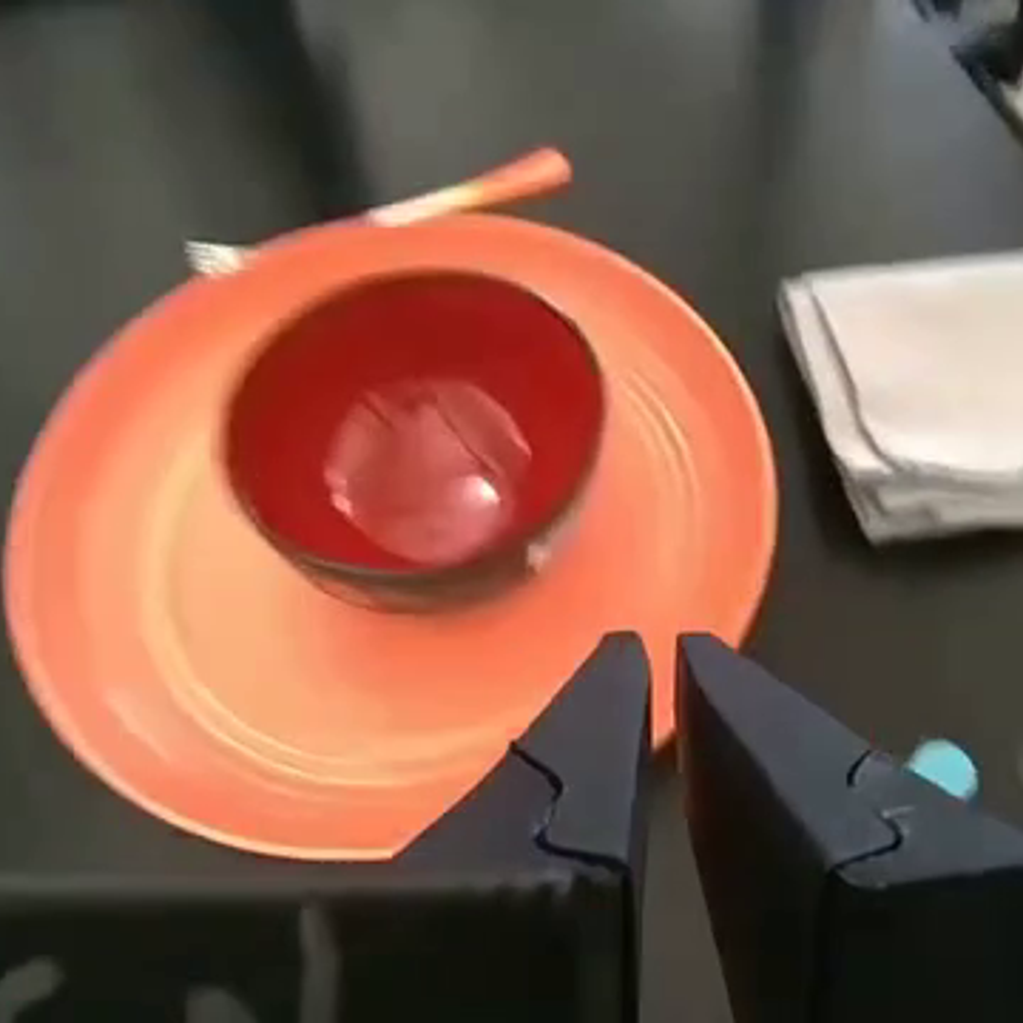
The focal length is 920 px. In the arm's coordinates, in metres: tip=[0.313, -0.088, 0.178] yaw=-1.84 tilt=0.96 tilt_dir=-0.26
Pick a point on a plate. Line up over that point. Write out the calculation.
Plate: at (149, 626)
Where the gripper would land: (628, 965)
Gap right in the image ~ -0.157 m
Gap up in the image ~ 0.098 m
Image right, in the arm's axes = (cos(yaw), sin(yaw)) = (cos(-1.84), sin(-1.84)) = (-0.266, -0.964)
Image up, in the arm's axes = (-sin(yaw), cos(yaw)) = (0.964, -0.266)
Move = gap right * image right + gap up * image up = -0.157 * (-0.266, -0.964) + 0.098 * (0.964, -0.266) = (0.136, 0.125) m
New position = tip + move = (0.313, -0.088) + (0.136, 0.125) = (0.449, 0.037) m
Length of the move = sqrt(0.136**2 + 0.125**2) = 0.185 m
Lined up already (within 0.02 m)? 0.185 >= 0.02, so no
